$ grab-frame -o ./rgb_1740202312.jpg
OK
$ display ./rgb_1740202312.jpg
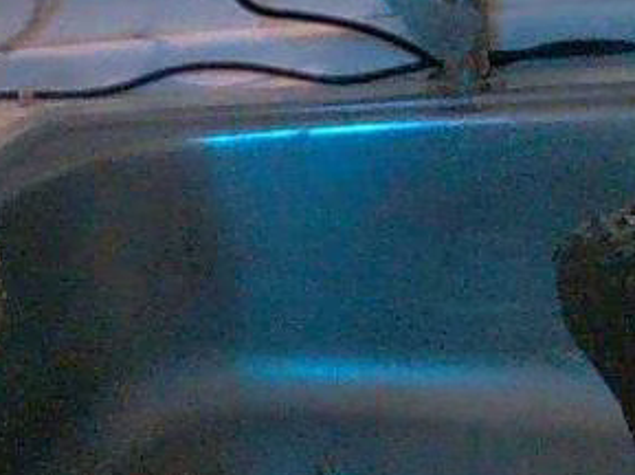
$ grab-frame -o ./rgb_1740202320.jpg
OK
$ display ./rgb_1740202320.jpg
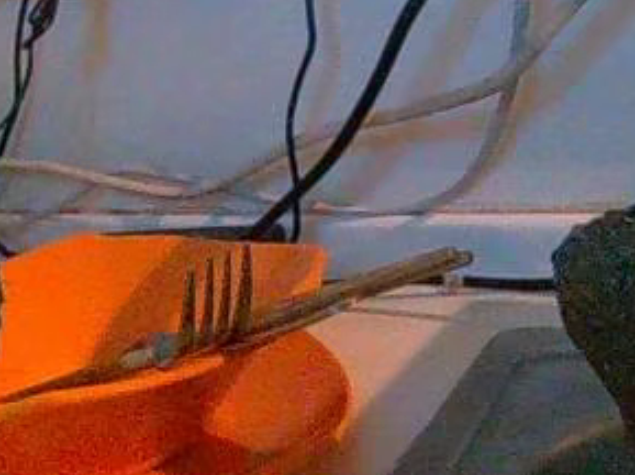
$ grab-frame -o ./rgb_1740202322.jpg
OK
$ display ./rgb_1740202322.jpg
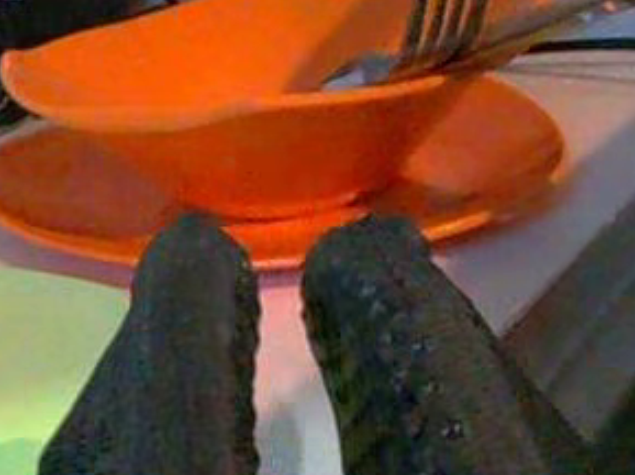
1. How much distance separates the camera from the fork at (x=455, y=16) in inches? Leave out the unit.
8.9
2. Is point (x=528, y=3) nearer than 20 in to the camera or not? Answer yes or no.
yes
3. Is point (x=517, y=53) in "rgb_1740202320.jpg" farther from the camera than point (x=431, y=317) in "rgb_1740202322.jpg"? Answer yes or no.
yes
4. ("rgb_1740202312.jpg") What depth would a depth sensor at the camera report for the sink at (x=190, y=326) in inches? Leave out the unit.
19.8
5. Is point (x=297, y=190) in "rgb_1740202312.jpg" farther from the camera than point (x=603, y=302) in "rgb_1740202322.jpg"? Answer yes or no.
yes
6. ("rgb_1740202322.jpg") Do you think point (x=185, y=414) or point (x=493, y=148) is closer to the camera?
point (x=185, y=414)
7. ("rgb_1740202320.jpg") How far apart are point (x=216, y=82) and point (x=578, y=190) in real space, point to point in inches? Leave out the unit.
8.0
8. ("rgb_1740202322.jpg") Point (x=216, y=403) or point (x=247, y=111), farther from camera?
point (x=247, y=111)
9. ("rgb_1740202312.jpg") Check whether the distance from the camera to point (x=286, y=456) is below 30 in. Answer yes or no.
yes
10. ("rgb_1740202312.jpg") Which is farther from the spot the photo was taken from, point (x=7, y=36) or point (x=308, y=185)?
point (x=7, y=36)
